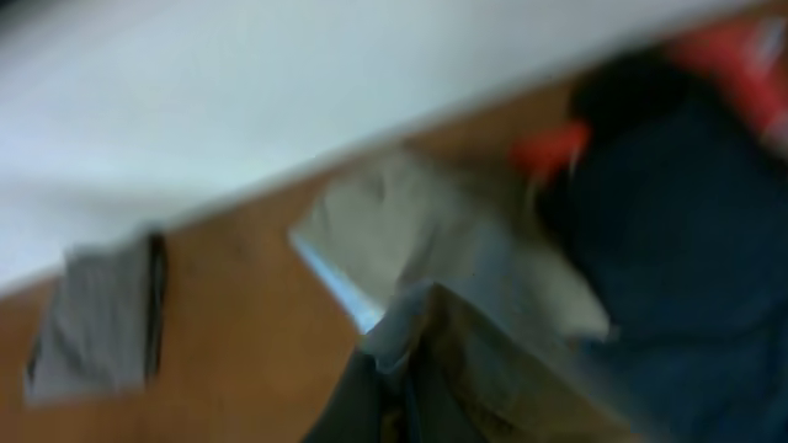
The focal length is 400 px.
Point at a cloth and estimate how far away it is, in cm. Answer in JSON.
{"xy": [94, 357], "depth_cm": 69.9}
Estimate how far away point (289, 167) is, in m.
0.688
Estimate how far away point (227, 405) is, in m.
0.598
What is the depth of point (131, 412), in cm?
66.3
